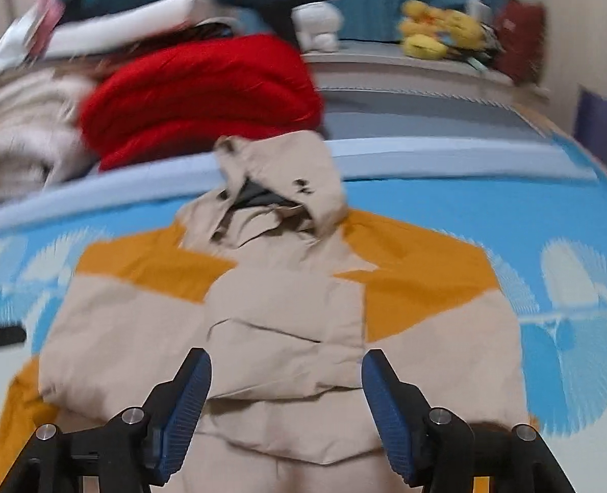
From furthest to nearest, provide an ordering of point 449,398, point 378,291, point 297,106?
1. point 297,106
2. point 378,291
3. point 449,398

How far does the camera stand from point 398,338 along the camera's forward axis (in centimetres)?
30.1

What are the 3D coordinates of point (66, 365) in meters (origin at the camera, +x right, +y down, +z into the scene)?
(-0.265, 0.129, 0.260)

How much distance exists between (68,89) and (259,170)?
0.58m

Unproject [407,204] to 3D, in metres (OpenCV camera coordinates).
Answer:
(0.171, -0.070, 0.494)

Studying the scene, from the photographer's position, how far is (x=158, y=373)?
0.27 meters

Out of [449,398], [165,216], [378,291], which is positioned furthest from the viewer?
[165,216]

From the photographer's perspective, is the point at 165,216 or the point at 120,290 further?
the point at 165,216

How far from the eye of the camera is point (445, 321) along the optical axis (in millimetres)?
310

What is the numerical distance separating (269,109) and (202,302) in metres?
0.43

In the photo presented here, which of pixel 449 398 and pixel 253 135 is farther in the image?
pixel 253 135

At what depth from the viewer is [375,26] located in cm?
136.8

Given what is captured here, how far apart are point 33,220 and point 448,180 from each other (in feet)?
3.02

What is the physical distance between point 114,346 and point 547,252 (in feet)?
2.05

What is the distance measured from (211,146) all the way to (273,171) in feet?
0.77

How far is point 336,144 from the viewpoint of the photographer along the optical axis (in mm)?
643

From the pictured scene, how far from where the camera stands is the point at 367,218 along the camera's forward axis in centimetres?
44.4

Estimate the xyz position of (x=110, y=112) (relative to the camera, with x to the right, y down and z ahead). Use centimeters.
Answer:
(-41.9, -30.7, 55.7)

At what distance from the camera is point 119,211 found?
0.54m

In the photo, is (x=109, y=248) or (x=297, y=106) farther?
(x=297, y=106)

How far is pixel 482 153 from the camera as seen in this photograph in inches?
24.30

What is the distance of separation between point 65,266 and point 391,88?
3.646 feet

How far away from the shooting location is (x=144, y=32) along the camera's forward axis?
0.54 metres
